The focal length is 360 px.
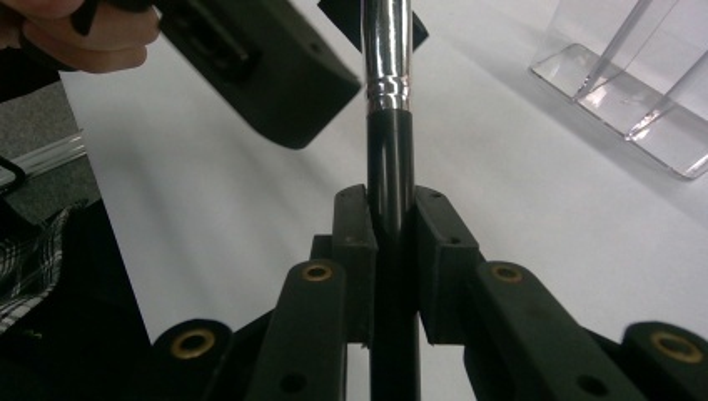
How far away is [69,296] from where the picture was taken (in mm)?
255

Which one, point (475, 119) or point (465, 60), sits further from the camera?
point (465, 60)

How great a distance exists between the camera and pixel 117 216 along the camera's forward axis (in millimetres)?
212

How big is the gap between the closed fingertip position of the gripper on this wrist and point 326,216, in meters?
0.101

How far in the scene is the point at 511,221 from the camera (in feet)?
0.679

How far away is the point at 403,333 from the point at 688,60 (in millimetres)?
217

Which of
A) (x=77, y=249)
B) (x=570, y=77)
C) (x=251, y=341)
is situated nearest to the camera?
(x=251, y=341)

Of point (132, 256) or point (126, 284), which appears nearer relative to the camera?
point (132, 256)

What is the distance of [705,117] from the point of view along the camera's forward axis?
0.634 feet

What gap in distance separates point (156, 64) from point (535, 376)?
12.56 inches

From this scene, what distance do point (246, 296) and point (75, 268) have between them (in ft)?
0.561

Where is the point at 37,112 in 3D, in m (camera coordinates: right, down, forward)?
(-1.023, -0.283, 1.167)

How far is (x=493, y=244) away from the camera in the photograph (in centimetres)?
20.0

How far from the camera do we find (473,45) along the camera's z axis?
0.288 m

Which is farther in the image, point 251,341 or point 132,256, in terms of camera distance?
point 132,256

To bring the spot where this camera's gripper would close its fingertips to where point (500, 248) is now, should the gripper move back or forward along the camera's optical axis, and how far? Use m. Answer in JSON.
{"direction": "forward", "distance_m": 0.086}

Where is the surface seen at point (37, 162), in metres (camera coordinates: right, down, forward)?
(-0.936, -0.110, 1.068)

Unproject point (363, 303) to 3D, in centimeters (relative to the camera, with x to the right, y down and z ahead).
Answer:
(0.2, 2.1, 7.4)

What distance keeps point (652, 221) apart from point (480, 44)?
0.573ft

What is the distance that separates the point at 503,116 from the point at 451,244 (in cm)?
20.5

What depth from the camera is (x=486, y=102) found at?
25.5 cm

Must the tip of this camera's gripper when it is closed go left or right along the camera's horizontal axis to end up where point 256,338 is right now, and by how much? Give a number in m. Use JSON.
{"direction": "left", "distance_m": 0.026}

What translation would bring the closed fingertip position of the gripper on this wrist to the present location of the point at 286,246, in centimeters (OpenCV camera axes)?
(-4.6, 1.9, 8.9)

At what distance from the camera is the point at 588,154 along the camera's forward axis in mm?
231

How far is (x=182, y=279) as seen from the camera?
0.629 ft

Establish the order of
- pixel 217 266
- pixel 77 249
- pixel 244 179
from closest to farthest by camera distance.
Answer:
pixel 217 266, pixel 244 179, pixel 77 249

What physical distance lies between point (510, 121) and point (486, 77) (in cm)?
4.4
